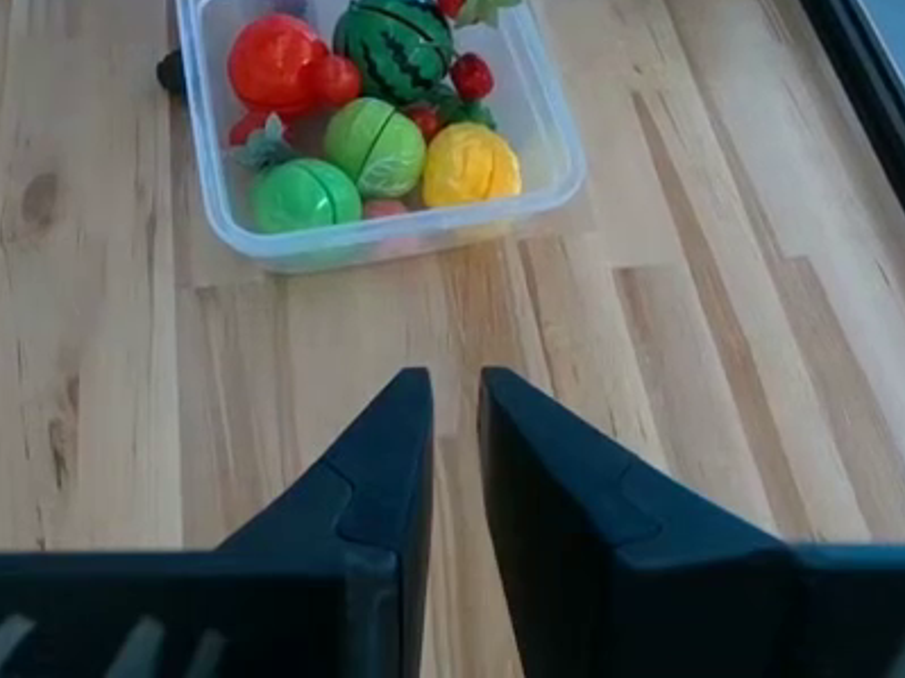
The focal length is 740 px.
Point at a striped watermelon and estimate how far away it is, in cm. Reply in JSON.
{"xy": [393, 30], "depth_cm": 38.1}
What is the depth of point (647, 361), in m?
0.38
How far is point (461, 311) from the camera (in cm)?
38.7
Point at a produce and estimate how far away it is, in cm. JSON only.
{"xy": [373, 137], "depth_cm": 37.0}
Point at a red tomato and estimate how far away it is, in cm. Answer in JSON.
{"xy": [277, 46], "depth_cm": 40.6}
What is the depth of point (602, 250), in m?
0.41
